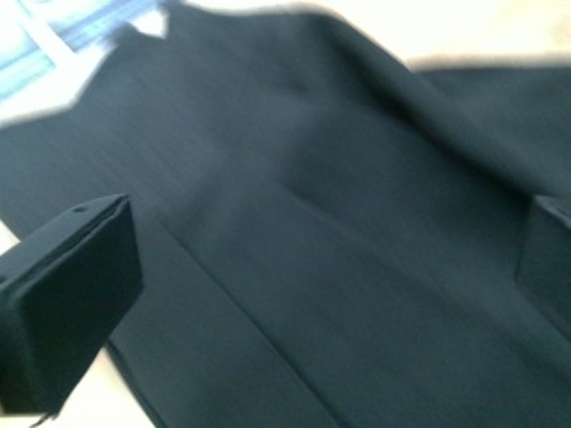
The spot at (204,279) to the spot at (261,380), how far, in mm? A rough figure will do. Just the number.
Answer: 61
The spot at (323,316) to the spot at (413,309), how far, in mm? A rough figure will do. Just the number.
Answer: 43
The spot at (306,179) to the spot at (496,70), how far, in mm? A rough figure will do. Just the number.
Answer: 155
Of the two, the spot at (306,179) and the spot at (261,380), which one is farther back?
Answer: spot at (306,179)
